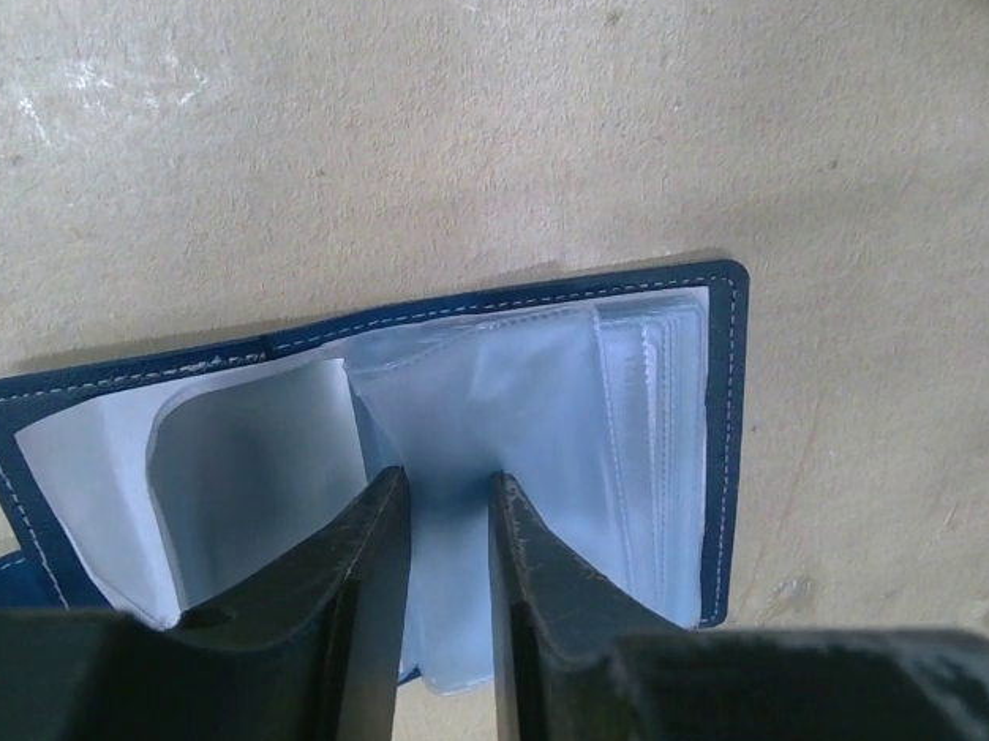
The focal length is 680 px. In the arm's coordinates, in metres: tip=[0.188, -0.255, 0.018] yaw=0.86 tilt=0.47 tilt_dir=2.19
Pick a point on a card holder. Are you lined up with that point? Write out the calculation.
Card holder: pixel (264, 447)
Spot straight below the gripper: (449, 485)
Offset right in the picture ≈ -0.038 m
Offset up in the picture ≈ 0.012 m
Picture right, in the arm's axes = (cos(yaw), sin(yaw)) = (cos(0.86), sin(0.86)) = (0.652, 0.758)
Picture up, in the arm's axes = (-sin(yaw), cos(yaw)) = (-0.758, 0.652)
Move = offset right · picture right + offset up · picture up = -0.038 · (0.652, 0.758) + 0.012 · (-0.758, 0.652) = (-0.034, -0.021) m
Target = tip + move = (0.188, -0.255) + (-0.034, -0.021) = (0.154, -0.276) m
Distance to move = √((-0.034)² + (-0.021)²) = 0.040 m
Lined up (within 0.02 m)? 0.040 ≥ 0.02, so no
